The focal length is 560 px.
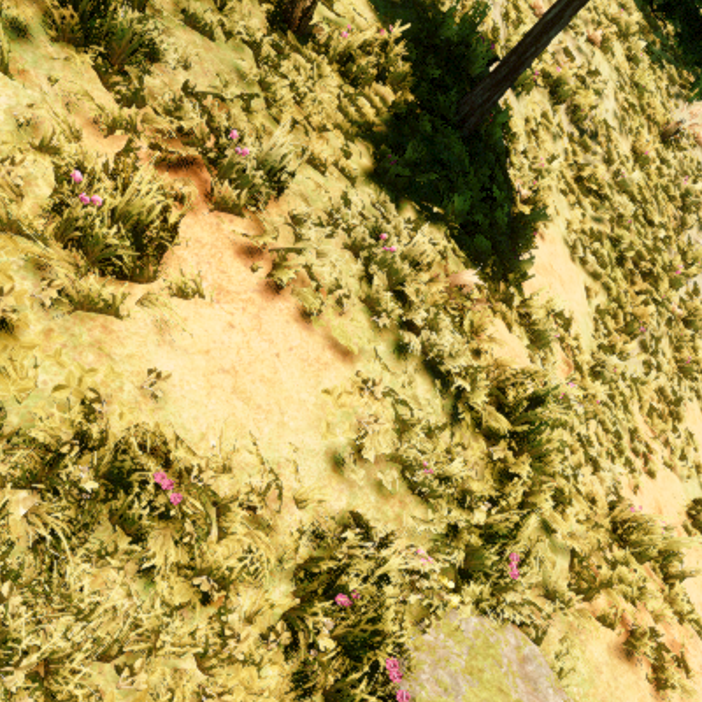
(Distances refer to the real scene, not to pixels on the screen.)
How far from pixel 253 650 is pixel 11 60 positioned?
10.5 feet

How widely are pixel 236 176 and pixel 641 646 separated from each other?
4.12 meters

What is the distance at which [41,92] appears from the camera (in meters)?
3.05

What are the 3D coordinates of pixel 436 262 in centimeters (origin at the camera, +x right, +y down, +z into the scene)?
(63, -64, 452)

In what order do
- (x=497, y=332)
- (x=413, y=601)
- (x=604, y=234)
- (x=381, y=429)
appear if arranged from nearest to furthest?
1. (x=413, y=601)
2. (x=381, y=429)
3. (x=497, y=332)
4. (x=604, y=234)

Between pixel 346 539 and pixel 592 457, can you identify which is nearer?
pixel 346 539

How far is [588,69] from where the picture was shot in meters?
10.8

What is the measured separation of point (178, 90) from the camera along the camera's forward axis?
3.61 metres

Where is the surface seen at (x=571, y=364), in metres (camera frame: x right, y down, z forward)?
(2.84, 0.23, 7.63)

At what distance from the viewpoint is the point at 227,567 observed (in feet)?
8.48

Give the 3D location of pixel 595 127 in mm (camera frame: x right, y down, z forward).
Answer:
(4114, -3693, 10638)

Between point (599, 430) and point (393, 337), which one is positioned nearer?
point (393, 337)

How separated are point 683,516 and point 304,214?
8.17 meters

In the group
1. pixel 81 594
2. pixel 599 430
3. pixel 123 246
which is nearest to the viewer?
pixel 81 594

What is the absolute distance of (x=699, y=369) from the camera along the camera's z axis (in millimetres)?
11859

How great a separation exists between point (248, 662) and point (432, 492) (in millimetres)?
1550

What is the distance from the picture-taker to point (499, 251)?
5747 mm

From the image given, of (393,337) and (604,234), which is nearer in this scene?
(393,337)

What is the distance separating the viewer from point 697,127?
1281 cm

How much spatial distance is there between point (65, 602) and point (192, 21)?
3.77m

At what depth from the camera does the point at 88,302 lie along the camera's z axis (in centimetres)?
262

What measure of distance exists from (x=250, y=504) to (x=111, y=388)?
0.86m

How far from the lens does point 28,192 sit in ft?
9.02
